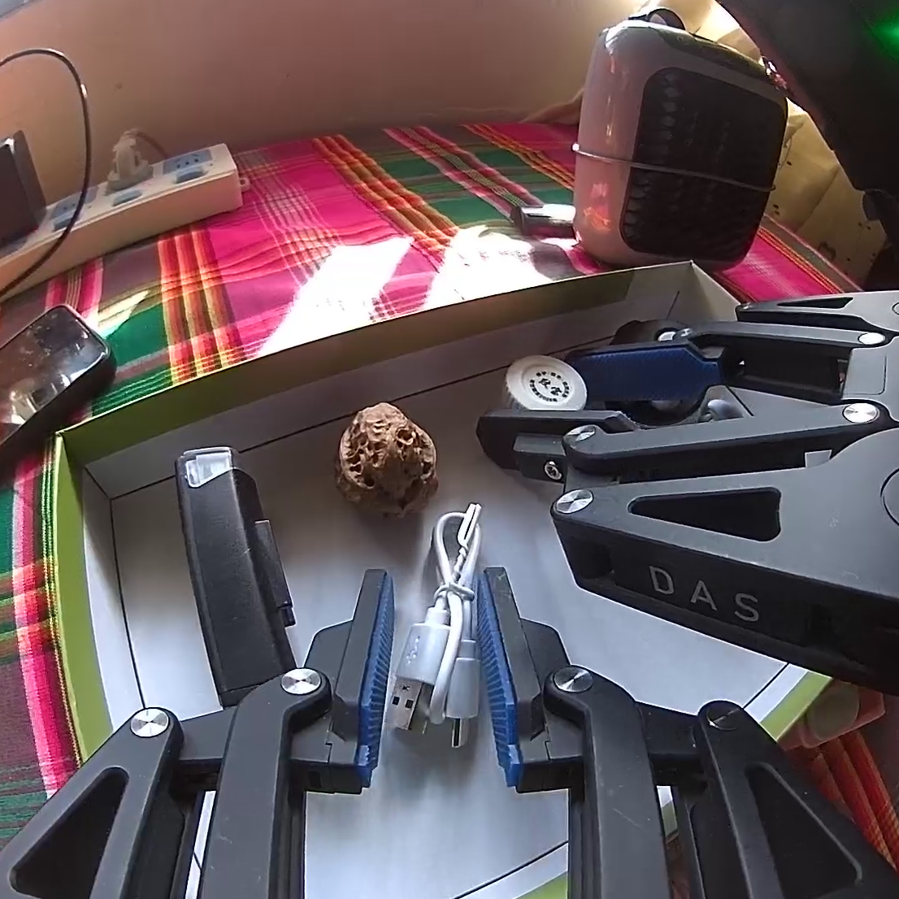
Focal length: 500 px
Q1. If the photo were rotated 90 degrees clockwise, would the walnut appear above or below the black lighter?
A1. Below

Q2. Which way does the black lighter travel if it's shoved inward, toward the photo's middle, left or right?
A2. Right

